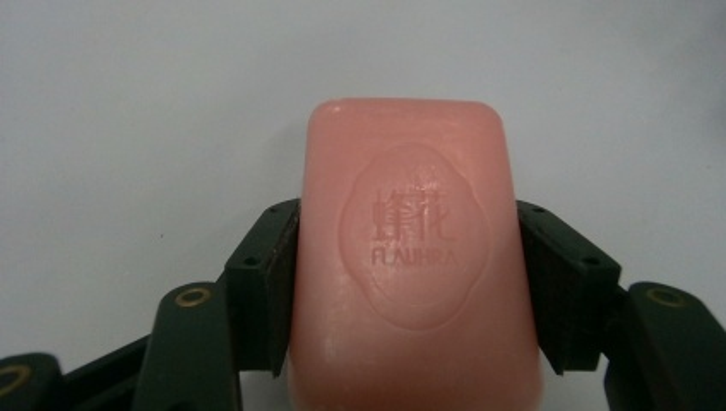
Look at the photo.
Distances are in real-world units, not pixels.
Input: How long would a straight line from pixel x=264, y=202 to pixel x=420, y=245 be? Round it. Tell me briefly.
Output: Straight-line distance, pixel x=264, y=202 to pixel x=420, y=245: 0.06 m.
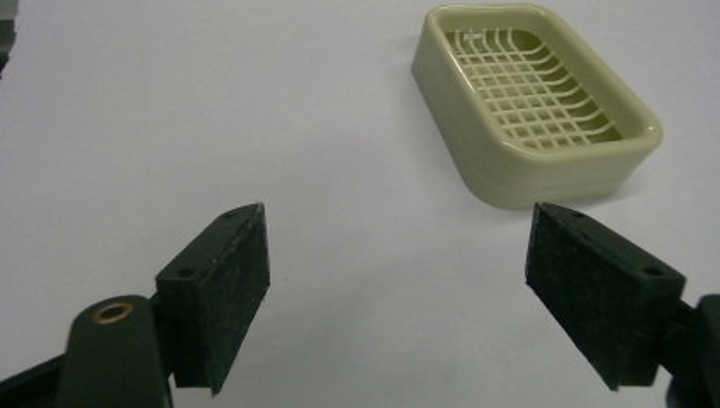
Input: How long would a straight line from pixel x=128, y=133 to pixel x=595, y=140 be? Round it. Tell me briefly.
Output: Straight-line distance, pixel x=128, y=133 to pixel x=595, y=140: 0.23 m.
